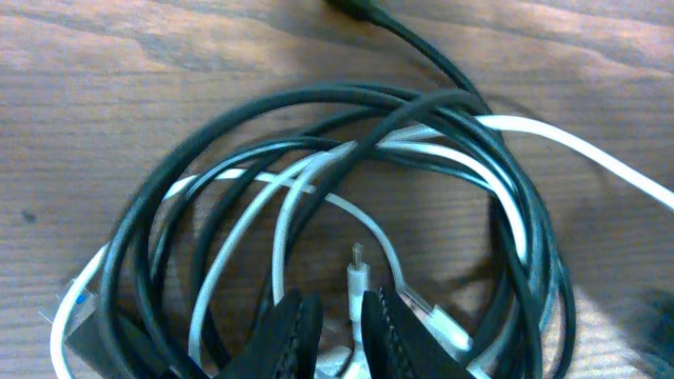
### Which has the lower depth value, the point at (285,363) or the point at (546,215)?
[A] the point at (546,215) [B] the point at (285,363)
B

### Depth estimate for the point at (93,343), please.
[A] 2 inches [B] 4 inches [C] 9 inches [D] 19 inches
B

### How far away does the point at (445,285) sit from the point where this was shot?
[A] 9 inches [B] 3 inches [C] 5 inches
C

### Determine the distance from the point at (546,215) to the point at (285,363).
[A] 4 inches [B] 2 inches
A

